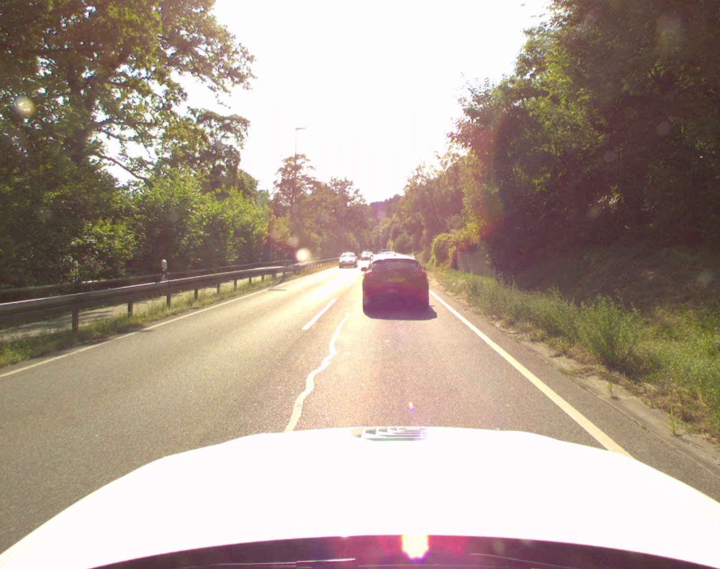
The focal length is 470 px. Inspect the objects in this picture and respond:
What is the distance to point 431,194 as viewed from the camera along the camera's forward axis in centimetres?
5484

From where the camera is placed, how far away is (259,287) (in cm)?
2065

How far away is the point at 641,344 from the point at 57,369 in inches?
311

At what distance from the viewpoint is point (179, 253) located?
2104 cm

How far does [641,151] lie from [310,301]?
1007 cm

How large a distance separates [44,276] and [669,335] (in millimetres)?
14568

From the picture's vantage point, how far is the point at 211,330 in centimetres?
966

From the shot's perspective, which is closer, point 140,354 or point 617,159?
point 140,354

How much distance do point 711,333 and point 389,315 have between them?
6.39 metres

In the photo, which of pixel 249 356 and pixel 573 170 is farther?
pixel 573 170

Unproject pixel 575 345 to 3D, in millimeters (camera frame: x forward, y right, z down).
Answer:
(7190, 3312, 908)

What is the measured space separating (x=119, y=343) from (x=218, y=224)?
17.8m

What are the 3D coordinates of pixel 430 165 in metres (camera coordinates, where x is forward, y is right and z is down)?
(55.83, 8.67, -14.22)

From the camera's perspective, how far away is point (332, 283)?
24.0 m

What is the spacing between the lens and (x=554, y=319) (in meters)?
8.02

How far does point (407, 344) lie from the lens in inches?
305

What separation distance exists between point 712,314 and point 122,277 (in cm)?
1644

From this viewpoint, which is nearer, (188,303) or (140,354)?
(140,354)

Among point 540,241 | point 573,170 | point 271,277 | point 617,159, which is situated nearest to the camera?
point 617,159

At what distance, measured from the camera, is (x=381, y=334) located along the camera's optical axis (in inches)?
345

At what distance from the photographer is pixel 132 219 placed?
18.1 meters

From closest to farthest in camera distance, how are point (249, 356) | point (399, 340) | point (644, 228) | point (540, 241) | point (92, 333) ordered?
point (249, 356) → point (399, 340) → point (92, 333) → point (644, 228) → point (540, 241)

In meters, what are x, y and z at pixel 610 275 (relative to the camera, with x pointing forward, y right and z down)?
(11.04, 5.99, -0.23)
